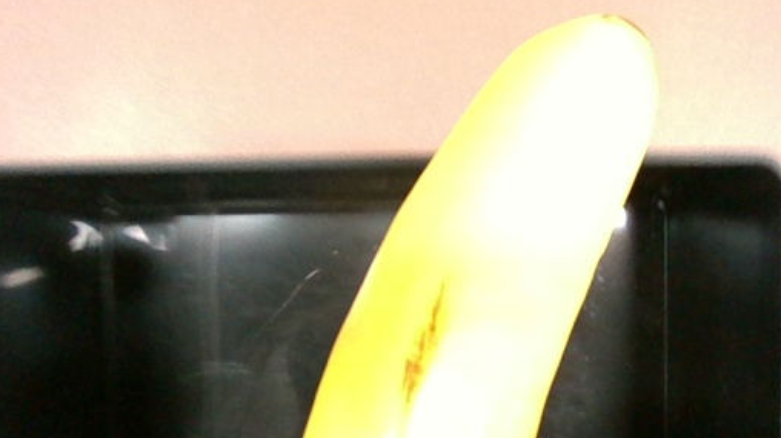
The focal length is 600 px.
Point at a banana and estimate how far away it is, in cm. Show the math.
Pixel: (469, 329)
Edge pixels: (363, 283), (563, 351)
Span in the image = sqrt((563 - 363)^2 + (351 - 283)^2) = 211 px
Actual span: about 3.8 cm
Distance from the camera = focal length * actual span / span in the image = 600 * 3.8 / 211 = 10.8 cm
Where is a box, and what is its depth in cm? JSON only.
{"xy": [102, 346], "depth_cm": 30.5}
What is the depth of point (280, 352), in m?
0.319
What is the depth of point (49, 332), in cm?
26.4
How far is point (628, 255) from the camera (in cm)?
31.4
